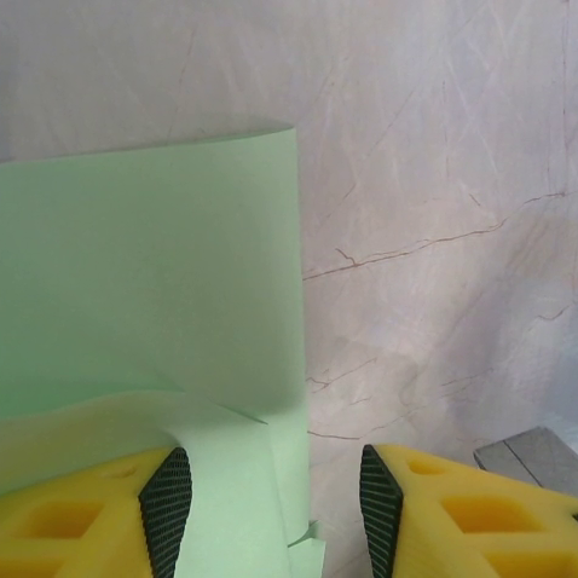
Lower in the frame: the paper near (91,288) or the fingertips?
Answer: the fingertips
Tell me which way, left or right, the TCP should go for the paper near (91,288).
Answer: left
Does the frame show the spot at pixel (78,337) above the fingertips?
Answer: yes
